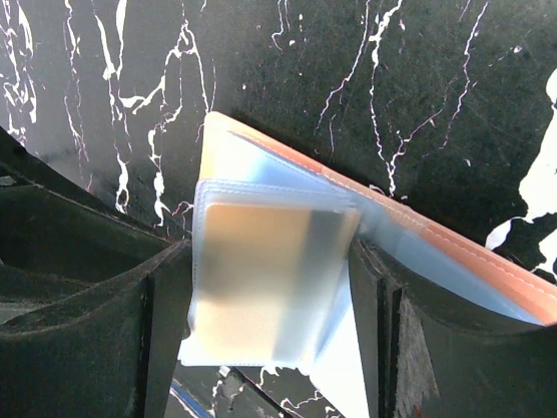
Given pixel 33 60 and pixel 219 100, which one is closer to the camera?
pixel 219 100

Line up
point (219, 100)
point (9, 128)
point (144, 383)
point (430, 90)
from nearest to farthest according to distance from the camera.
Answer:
point (144, 383) → point (430, 90) → point (219, 100) → point (9, 128)

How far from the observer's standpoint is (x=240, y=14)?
0.493ft

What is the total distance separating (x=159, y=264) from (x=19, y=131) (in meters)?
0.27

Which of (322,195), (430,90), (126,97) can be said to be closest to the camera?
(430,90)

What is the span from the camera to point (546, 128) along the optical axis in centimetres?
10.3

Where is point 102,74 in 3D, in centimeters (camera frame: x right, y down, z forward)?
(-9.7, -7.4, 21.8)

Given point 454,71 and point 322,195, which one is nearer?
point 454,71

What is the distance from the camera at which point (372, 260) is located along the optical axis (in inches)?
4.57

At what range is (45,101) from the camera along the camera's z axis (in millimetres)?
268

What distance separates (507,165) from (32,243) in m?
0.17

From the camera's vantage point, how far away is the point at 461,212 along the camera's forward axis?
0.410 ft

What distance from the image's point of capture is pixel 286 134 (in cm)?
15.7

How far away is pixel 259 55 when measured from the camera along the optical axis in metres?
0.15

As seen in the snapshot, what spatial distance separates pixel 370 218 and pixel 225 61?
87 millimetres

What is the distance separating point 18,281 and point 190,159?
9.5 centimetres

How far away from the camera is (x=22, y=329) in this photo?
0.07 meters

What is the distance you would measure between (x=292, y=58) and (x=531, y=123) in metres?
0.08

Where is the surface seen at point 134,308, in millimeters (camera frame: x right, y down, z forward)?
(-32, 22, 89)

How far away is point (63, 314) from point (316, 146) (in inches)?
3.99

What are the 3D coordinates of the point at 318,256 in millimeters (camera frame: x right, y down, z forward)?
(14, 17, 143)

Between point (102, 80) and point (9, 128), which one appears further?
point (9, 128)

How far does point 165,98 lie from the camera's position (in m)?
0.19
